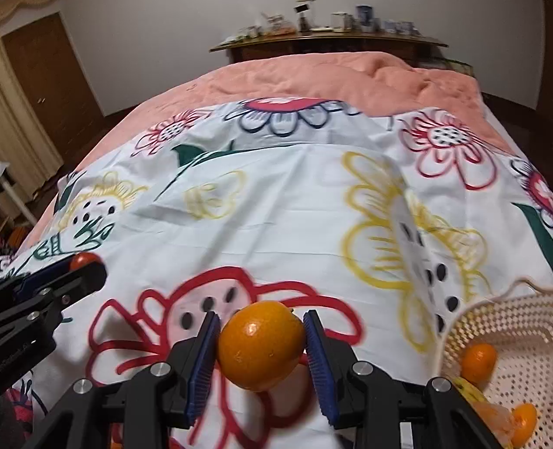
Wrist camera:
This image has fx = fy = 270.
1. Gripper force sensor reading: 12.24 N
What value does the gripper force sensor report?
12.24 N
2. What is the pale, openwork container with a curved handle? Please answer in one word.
Basket
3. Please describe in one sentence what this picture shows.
A black two-fingered gripper is positioned around a round orange fruit above a white floral-patterned fabric, with a basket of similarly coloured produce at the right.
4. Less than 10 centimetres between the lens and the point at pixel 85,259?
No
